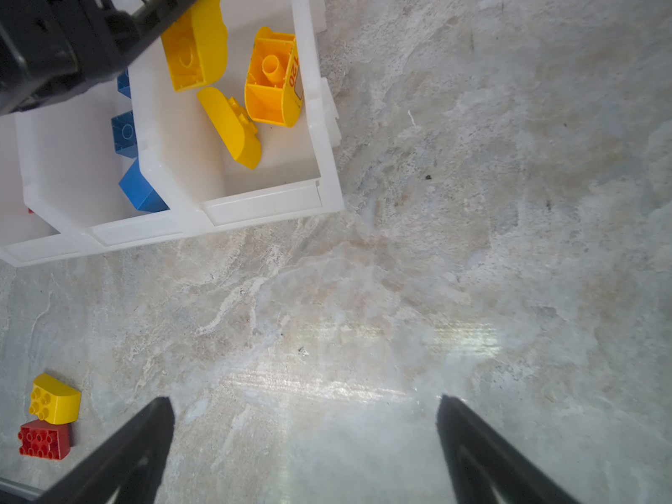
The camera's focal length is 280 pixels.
1. The red lego located at (45, 438) is the target. How far do I shift sideways and vertically to align?
0.289 m to the left, then 0.230 m down
2. how should u move the fingers to reach the blue brick located at (123, 130) (side, height, depth)
0.168 m to the left, then 0.063 m up, then 0.227 m forward
3. Quick check: fingertips to the red lego located at (45, 438), along the approach axis, how far?
about 0.135 m
